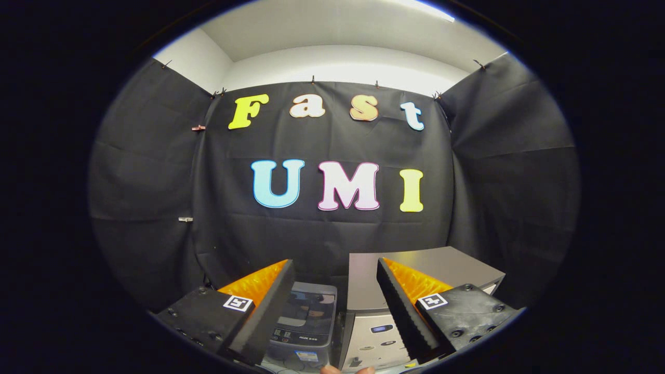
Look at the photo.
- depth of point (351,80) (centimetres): 103.3
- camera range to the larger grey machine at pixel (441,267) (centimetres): 33.5
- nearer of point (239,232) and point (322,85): point (239,232)
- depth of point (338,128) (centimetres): 98.3
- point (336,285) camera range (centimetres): 89.1
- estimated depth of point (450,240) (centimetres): 91.6
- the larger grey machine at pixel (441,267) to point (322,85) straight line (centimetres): 136.8
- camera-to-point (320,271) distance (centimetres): 89.4
